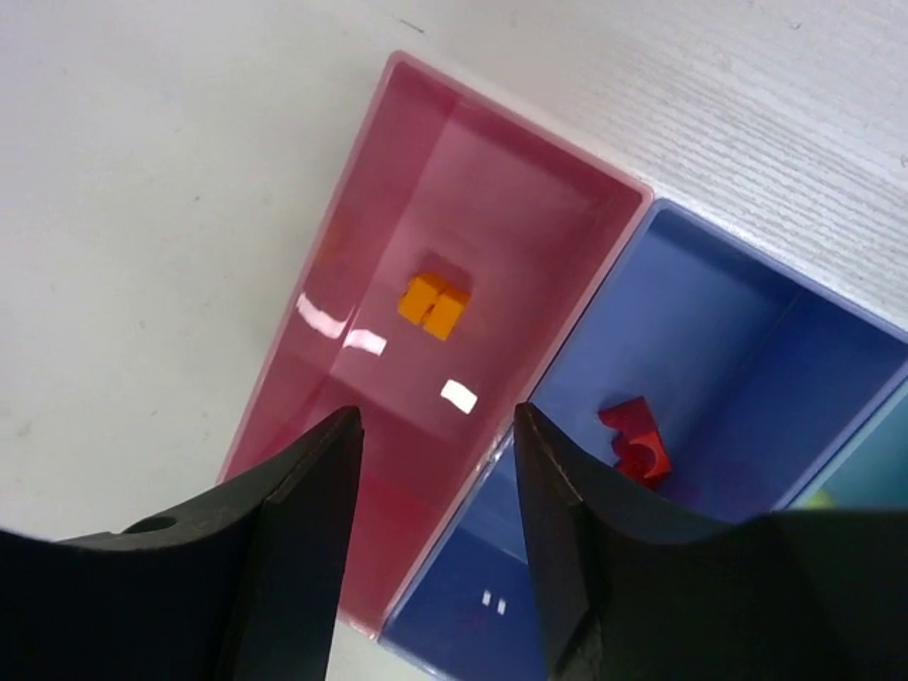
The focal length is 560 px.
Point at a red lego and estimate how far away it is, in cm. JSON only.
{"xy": [634, 436], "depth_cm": 19.3}
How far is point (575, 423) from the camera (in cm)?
22.7
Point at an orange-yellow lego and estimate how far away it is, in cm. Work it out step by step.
Position in the image: (433, 302)
Opposite edges: (408, 288), (458, 320)
Size in pixels = √((458 − 408)² + (320 − 288)²) = 59 px
Actual size ≈ 2.2 cm
Distance from the camera = focal length × actual size / size in pixels = 560 × 2.2 / 59 = 20.9 cm
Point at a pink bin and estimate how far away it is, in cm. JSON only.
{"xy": [369, 227], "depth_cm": 18.9}
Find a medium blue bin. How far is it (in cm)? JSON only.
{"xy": [738, 355], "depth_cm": 20.6}
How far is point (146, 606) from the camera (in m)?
0.051
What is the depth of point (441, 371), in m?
0.234
